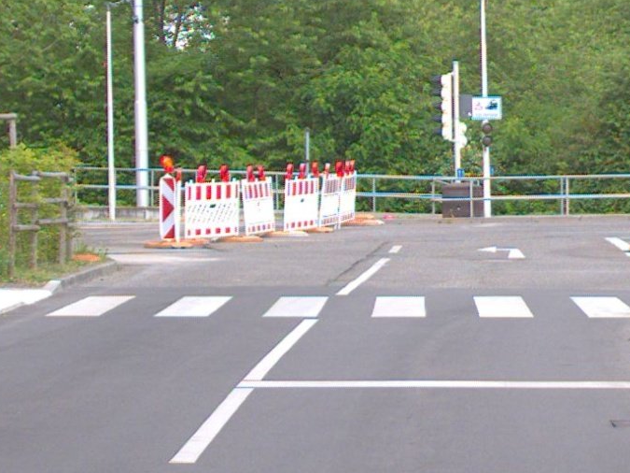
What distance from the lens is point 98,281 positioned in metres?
36.7

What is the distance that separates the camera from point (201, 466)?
51.7 feet

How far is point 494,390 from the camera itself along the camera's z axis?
20.9 metres

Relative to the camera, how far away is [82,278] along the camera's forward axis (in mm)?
36542

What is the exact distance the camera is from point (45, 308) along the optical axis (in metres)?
31.4

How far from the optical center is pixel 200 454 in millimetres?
16314

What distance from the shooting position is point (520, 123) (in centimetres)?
7237
